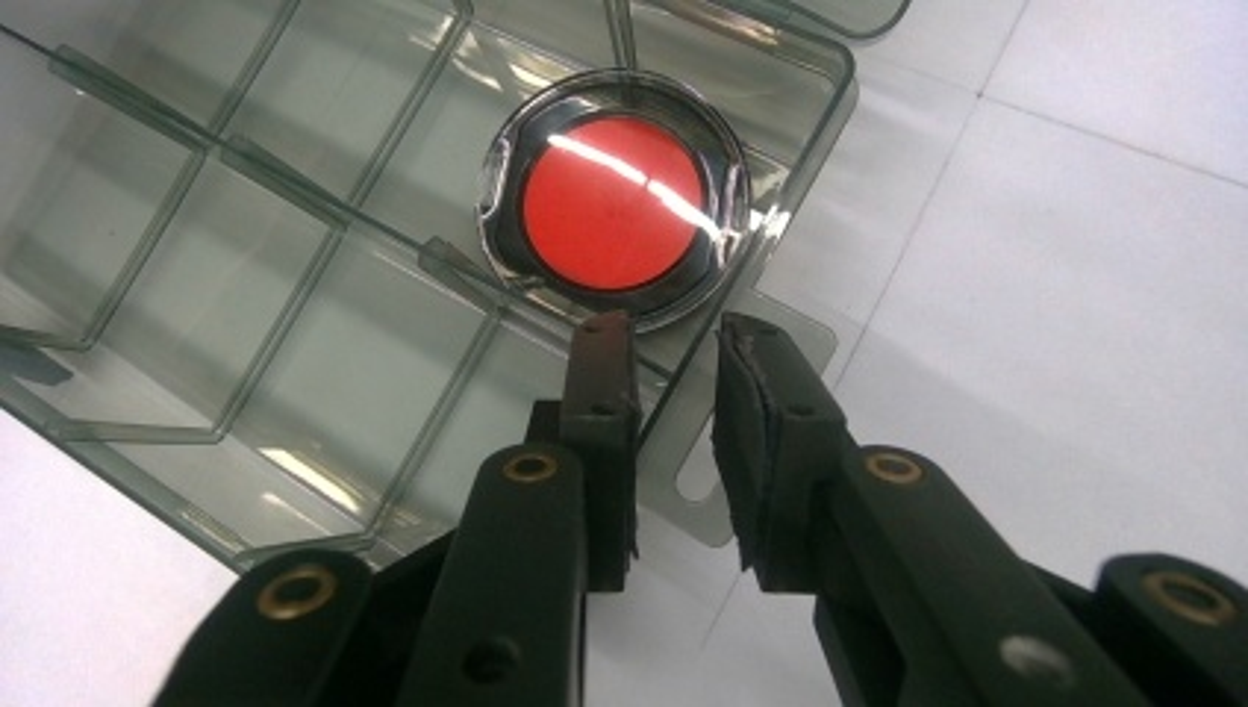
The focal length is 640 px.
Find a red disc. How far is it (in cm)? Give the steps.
Location: (613, 198)
Edge pixels: (528, 232), (696, 176)
Size in the image = √((696 - 528)² + (232 - 176)²) = 177 px
True size ≈ 3.8 cm
Depth = focal length × true size / size in the image = 640 × 3.8 / 177 = 13.7 cm
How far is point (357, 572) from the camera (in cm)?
6.1
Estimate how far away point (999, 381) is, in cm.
13.3
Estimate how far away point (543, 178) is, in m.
0.14
